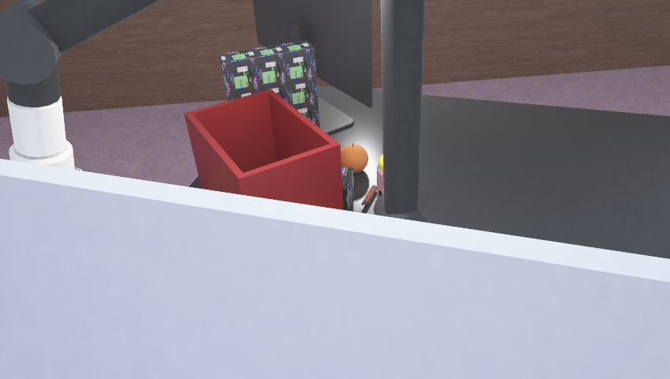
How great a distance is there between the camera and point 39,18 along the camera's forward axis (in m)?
0.59

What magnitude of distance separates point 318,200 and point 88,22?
537 millimetres

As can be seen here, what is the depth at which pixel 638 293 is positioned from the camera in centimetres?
30.5

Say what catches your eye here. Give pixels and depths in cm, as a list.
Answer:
- monitor (332, 43): 131.2 cm
- screwdriver (368, 197): 120.7 cm

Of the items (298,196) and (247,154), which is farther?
(247,154)

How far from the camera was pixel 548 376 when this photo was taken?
0.36 metres

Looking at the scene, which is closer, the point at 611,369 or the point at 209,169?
the point at 611,369

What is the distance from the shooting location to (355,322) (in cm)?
39.2

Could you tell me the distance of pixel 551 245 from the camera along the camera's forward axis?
32.3 cm

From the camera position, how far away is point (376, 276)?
0.36m

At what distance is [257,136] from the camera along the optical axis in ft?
4.05

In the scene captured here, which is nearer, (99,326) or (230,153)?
(99,326)

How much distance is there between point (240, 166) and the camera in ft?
4.11

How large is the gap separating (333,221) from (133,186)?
6.08 inches

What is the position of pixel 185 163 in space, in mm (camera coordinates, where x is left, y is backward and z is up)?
(789, -2857, 140)

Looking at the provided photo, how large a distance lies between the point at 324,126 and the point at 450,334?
116.4 centimetres

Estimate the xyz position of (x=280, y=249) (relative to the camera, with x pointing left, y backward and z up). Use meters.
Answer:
(0.038, -0.372, -0.041)

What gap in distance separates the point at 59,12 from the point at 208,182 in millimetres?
589
